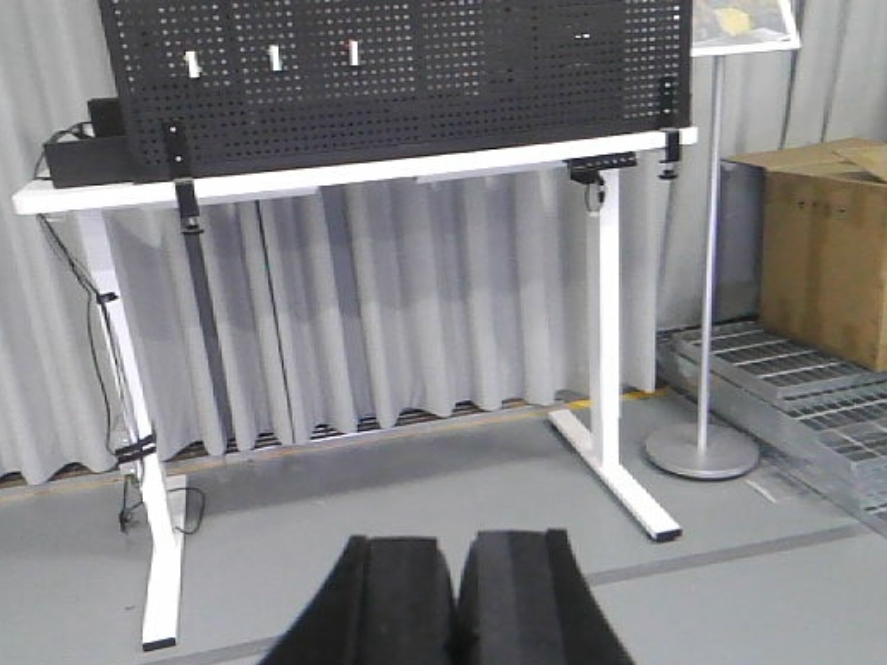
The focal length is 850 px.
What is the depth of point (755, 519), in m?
1.87
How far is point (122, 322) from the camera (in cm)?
166.1
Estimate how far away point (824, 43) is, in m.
2.45
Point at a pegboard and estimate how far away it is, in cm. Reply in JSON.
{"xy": [277, 85], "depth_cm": 137.9}
